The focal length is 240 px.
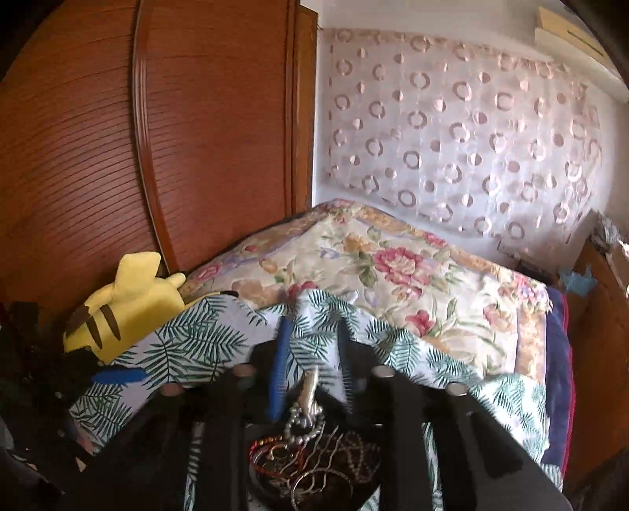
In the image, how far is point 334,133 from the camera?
1867mm

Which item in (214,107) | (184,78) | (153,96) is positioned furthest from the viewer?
(214,107)

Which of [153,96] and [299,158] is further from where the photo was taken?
[299,158]

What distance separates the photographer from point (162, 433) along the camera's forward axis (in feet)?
0.145

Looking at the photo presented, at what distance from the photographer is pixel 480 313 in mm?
733

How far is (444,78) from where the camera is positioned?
1124 millimetres

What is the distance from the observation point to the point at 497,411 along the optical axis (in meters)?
0.392

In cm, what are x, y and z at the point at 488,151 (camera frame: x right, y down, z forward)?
(121.9, -78.8, 121.5)

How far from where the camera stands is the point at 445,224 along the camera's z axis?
168.8 centimetres

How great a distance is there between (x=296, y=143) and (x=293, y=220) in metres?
0.403

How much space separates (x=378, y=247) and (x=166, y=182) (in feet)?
2.954

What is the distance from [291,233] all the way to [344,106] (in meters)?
1.390

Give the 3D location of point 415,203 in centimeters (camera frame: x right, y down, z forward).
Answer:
(81.4, -49.6, 176.4)

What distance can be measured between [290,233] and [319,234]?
0.128 m

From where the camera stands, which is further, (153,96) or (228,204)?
(228,204)

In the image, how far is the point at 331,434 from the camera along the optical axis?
20.5 centimetres

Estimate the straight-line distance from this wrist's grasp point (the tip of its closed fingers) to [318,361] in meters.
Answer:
0.195

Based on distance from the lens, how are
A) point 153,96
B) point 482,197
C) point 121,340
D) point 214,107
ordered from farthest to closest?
point 482,197, point 214,107, point 153,96, point 121,340

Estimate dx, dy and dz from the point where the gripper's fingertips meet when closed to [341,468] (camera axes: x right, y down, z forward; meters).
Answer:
(0.026, 0.165, 0.047)

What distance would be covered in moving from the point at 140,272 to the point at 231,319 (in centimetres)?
32.3

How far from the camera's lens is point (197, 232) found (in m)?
0.873

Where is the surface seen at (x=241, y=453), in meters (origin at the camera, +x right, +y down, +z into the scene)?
(-0.018, 0.047, 0.044)

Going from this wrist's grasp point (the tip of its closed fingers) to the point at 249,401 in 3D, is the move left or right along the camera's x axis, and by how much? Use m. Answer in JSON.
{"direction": "left", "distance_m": 0.021}

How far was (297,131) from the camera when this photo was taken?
1.089 m

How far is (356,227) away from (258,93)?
0.775 metres

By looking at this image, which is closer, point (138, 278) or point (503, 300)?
point (138, 278)

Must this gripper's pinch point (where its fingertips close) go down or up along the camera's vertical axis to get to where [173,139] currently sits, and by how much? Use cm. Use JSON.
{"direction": "up", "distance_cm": 45.6}
